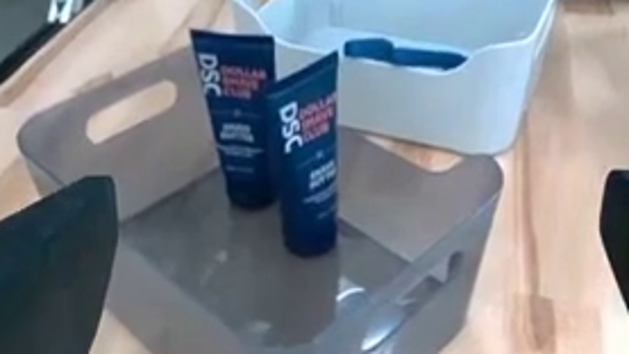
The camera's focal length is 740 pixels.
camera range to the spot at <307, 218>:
37 cm
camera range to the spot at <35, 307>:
8 cm
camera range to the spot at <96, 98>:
37 cm
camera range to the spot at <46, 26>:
61 cm
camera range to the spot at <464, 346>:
34 cm
